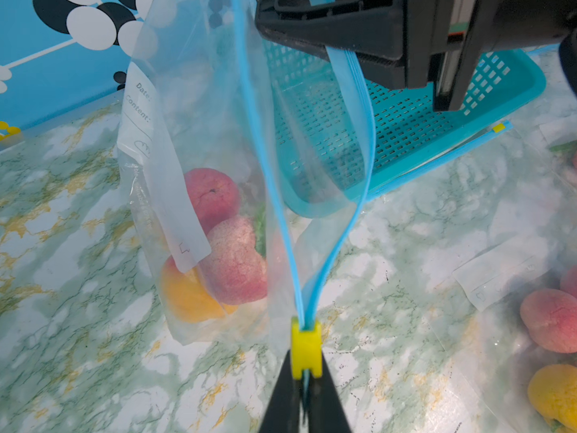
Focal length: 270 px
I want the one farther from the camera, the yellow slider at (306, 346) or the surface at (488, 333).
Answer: surface at (488, 333)
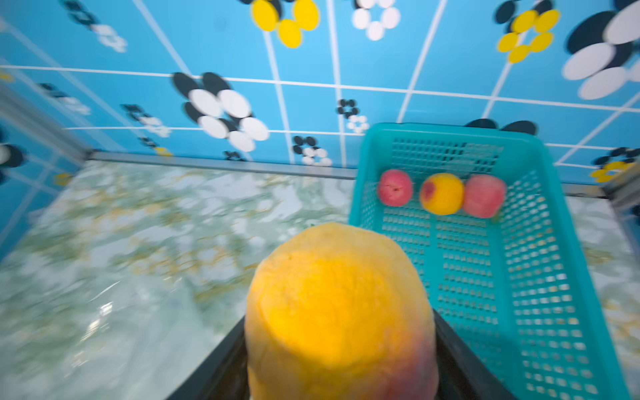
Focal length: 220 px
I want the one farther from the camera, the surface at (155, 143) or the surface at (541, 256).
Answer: surface at (155, 143)
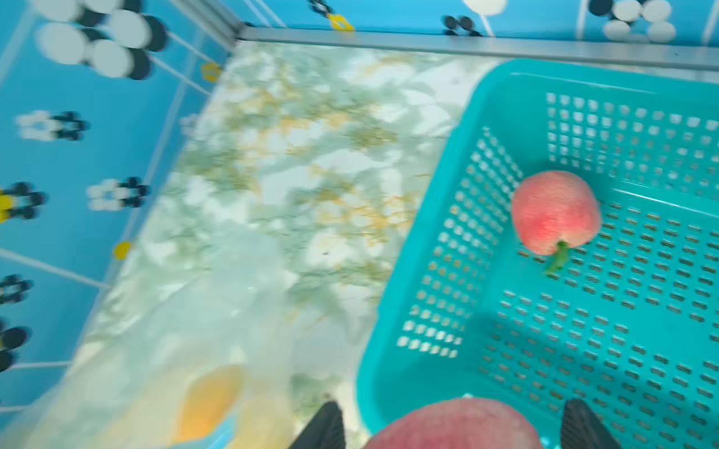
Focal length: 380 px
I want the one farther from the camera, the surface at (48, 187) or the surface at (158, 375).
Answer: surface at (48, 187)
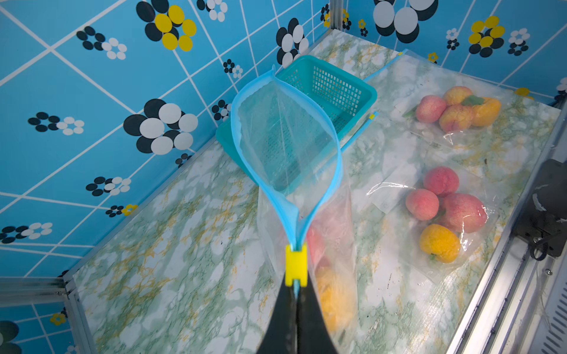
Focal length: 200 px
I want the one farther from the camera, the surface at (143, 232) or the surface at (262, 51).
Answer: surface at (262, 51)
